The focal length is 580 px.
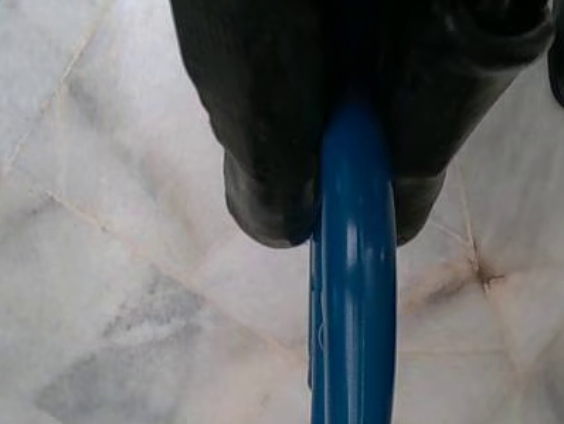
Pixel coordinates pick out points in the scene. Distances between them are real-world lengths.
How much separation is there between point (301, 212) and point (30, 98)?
0.672 m

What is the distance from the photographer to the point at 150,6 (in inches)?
26.80

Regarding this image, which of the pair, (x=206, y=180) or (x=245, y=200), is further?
(x=206, y=180)

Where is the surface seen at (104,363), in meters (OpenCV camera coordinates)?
(-0.211, 0.181, 0.687)

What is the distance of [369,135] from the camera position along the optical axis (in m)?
0.066

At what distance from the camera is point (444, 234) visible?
0.652m

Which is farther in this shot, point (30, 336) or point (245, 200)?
point (30, 336)

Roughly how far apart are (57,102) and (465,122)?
674mm

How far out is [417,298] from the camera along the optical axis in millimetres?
659

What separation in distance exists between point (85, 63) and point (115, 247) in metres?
0.211

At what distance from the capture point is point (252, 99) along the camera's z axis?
2.49 inches

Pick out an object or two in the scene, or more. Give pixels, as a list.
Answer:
- blue hanger (354, 359)

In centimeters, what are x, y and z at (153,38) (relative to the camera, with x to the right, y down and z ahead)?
(-14.5, -19.5, 67.6)

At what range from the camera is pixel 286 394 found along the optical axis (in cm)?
67.4

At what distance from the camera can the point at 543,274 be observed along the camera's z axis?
647mm

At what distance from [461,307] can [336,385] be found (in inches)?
24.54

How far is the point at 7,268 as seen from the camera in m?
0.682
